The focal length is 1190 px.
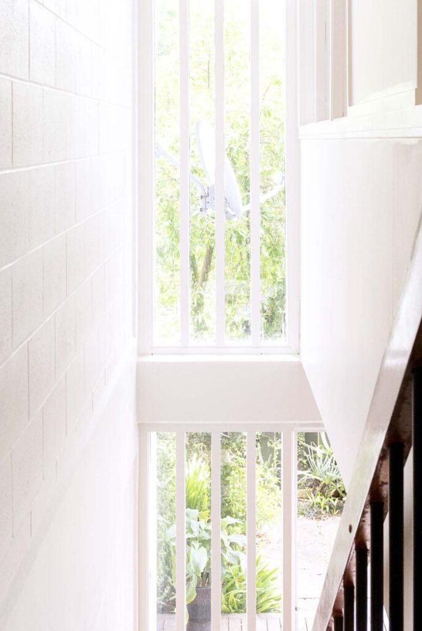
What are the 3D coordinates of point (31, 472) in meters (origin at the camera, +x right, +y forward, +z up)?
(-0.35, 2.36, -0.31)

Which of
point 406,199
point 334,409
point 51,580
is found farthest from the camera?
point 334,409

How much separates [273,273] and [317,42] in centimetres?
115

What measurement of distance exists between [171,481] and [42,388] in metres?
3.34

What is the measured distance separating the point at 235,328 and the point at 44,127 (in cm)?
308

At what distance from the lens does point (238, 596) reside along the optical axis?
654 cm

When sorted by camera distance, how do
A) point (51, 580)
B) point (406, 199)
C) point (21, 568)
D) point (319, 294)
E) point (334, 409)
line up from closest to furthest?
point (406, 199)
point (21, 568)
point (51, 580)
point (334, 409)
point (319, 294)

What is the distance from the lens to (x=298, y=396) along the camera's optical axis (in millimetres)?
5235

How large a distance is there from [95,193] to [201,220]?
1978 millimetres

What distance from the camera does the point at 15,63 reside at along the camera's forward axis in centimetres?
214

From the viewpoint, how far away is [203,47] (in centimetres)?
554

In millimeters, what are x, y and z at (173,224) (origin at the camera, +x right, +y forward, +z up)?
(-173, 5497, 426)

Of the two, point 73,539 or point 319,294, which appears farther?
point 319,294

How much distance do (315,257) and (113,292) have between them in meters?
0.72

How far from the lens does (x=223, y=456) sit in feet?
20.3

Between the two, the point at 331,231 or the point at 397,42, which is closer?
the point at 397,42

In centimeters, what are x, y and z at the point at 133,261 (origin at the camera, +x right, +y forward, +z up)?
(-34, 518, 24)

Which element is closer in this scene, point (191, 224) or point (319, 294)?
point (319, 294)

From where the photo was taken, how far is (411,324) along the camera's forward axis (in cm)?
126

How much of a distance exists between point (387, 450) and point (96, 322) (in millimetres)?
2240

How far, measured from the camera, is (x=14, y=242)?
2.16 m

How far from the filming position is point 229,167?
5.49 m

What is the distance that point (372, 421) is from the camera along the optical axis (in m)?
1.52
